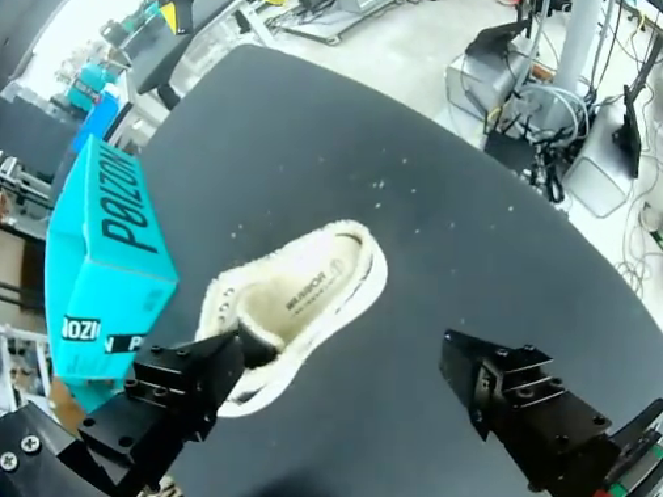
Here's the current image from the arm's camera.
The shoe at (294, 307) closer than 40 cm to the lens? yes
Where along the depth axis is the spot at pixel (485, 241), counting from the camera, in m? approximately 0.233 m
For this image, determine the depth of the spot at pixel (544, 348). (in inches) approximately 7.4 in
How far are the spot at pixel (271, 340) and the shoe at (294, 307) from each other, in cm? approximately 6.8 cm
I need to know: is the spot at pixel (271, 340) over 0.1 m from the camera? yes
